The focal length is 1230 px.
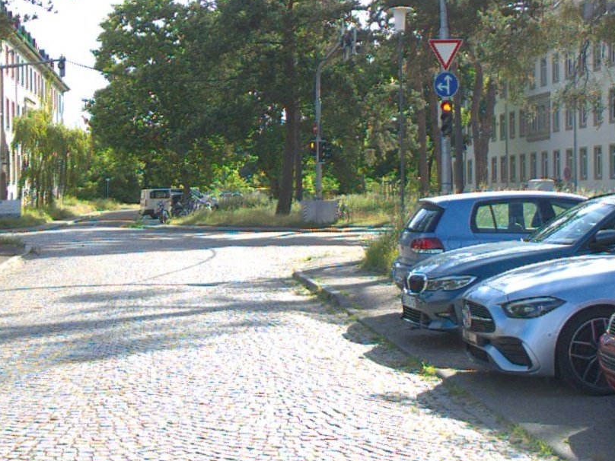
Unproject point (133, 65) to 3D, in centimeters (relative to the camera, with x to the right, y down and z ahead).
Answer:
(-1051, -956, 7363)

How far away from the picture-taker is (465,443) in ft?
25.9

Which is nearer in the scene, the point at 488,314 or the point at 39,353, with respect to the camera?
the point at 488,314

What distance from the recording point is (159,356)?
449 inches

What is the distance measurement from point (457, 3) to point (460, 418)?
40.8 m

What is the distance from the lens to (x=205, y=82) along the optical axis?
58061 millimetres

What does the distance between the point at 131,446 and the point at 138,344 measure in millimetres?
5047

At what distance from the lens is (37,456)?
7.12 metres

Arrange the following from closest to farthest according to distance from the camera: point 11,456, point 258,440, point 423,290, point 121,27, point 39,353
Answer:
1. point 11,456
2. point 258,440
3. point 39,353
4. point 423,290
5. point 121,27

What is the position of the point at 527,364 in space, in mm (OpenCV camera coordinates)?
(1704, 986, 9796)

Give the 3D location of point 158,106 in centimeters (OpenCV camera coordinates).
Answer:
(-838, -661, 6861)

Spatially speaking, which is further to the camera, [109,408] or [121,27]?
[121,27]

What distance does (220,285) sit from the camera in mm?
20395

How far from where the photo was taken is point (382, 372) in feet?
36.3

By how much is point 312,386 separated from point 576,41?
76.6 ft

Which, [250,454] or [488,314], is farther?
[488,314]

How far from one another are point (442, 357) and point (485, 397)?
2170 millimetres

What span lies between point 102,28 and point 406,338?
62993 millimetres

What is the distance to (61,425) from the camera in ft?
26.2

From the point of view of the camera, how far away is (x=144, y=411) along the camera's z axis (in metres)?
8.51

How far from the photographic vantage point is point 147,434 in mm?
7690

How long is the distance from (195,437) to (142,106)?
61.9 m

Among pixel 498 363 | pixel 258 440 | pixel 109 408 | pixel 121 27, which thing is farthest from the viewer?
pixel 121 27
